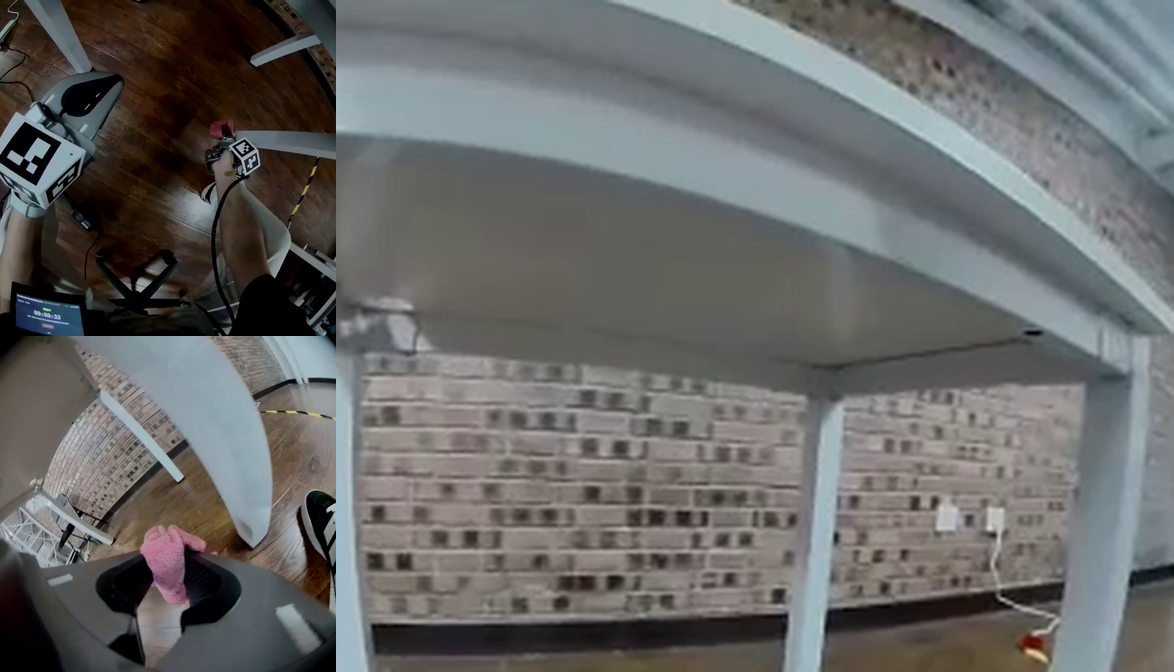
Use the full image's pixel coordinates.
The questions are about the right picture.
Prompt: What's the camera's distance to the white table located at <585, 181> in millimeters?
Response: 208

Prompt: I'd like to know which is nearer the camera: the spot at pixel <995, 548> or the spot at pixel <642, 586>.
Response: spot at pixel <642, 586>

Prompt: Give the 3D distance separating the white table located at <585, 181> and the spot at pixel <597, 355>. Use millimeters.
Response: 526

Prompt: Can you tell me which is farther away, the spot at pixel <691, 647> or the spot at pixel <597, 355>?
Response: spot at pixel <691, 647>

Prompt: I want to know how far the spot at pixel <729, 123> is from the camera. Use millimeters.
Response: 230

